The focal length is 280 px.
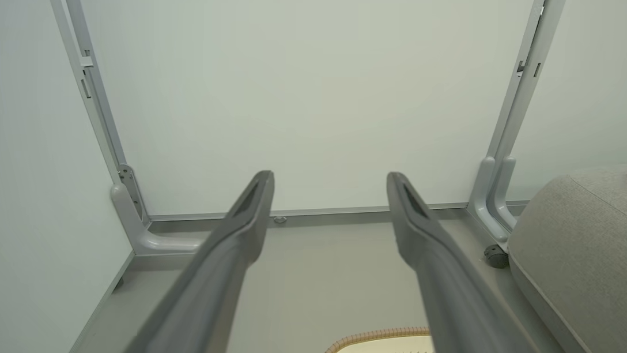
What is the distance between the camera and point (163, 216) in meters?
0.780

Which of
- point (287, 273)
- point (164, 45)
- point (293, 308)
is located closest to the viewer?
point (164, 45)

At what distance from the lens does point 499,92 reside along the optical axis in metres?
0.686

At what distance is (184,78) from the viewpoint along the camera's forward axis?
0.604 meters

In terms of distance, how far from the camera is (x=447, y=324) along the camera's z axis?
6.2 cm

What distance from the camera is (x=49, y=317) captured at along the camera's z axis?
0.425 metres

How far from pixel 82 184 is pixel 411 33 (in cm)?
71.1

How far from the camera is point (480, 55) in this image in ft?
2.080

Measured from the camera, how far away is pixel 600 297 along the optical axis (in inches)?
16.38

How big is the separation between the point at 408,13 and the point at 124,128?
2.234 feet

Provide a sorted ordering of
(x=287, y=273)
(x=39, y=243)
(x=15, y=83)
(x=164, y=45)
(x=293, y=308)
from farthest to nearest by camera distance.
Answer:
1. (x=287, y=273)
2. (x=293, y=308)
3. (x=164, y=45)
4. (x=39, y=243)
5. (x=15, y=83)

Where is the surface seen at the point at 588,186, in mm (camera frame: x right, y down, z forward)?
(499, 18, 481)

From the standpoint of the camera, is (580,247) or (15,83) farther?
(580,247)

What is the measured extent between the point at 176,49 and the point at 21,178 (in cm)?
34.9

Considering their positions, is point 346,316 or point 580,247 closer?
point 580,247

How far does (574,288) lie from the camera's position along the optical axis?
1.514 feet

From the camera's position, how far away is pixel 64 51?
17.52 inches

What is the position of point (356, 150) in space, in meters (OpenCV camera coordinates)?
(0.113, -0.067, 0.732)

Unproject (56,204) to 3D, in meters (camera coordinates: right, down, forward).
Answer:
(-0.407, 0.045, 0.444)

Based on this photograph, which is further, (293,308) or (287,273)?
(287,273)

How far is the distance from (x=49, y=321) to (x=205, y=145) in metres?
0.421

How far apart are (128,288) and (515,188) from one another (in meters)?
1.098

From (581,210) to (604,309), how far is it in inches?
6.30
